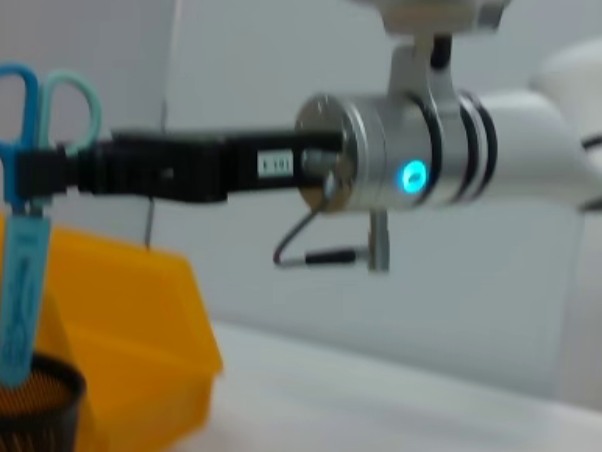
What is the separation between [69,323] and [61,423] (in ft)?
0.81

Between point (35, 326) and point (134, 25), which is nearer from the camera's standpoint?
point (35, 326)

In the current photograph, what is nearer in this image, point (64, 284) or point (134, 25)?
point (64, 284)

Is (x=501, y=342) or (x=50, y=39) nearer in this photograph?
(x=50, y=39)

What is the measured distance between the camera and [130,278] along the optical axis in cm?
57.6

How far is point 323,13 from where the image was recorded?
865 millimetres

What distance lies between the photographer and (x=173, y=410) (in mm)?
523

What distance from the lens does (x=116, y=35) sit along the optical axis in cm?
80.6

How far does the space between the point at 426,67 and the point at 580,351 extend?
2042 mm

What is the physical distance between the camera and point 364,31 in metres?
0.86

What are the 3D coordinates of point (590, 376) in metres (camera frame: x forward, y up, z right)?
(2.411, -0.370, 0.709)

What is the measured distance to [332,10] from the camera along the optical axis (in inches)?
33.99

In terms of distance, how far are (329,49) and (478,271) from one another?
24.2 cm

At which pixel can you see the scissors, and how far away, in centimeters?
[19, 226], 38.3 centimeters

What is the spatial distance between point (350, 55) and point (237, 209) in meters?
0.18

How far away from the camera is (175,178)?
1.390ft

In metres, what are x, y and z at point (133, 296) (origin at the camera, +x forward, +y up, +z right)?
(0.576, -0.043, -0.102)

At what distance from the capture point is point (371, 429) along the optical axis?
2.239 ft
